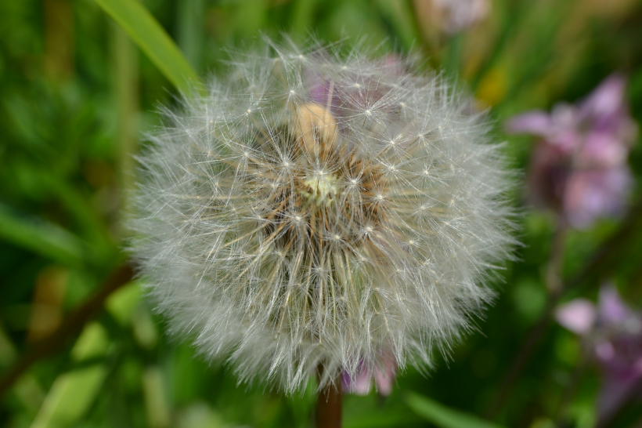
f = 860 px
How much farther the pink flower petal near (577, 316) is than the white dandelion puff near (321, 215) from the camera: three centimetres.
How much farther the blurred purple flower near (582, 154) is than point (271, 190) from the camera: three centimetres.
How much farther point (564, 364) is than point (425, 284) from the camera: five centimetres.
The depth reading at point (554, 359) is fifteen centimetres.
